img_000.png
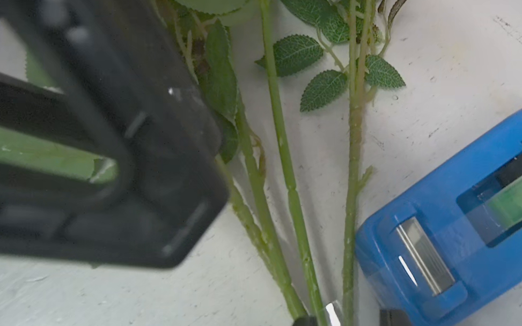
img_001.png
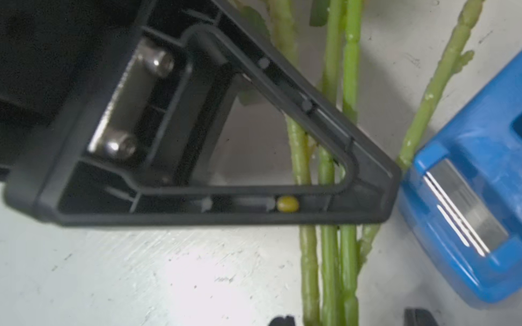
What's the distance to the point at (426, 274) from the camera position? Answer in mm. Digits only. 126
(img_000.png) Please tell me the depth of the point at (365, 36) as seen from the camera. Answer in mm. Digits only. 212
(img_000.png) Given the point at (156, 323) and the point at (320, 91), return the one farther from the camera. point at (320, 91)
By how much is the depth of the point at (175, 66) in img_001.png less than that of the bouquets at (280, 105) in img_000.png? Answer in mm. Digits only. 90
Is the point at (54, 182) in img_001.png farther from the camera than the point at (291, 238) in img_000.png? no
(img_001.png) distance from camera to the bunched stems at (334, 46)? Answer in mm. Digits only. 122
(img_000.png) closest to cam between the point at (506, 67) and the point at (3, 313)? point at (3, 313)
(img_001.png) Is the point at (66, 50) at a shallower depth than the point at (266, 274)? yes
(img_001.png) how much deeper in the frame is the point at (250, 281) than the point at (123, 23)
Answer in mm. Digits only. 56
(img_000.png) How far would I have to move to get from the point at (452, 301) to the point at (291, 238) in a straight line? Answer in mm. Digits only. 71
